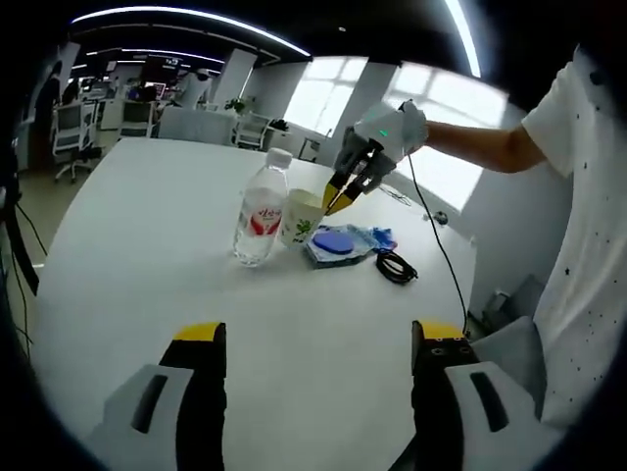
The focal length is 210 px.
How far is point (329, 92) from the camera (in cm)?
328.3
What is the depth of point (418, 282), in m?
0.48
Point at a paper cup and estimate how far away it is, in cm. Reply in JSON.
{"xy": [298, 218], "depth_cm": 30.5}
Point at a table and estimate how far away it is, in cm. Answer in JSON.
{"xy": [146, 255], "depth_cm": 21.6}
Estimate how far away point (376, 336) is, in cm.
27.7
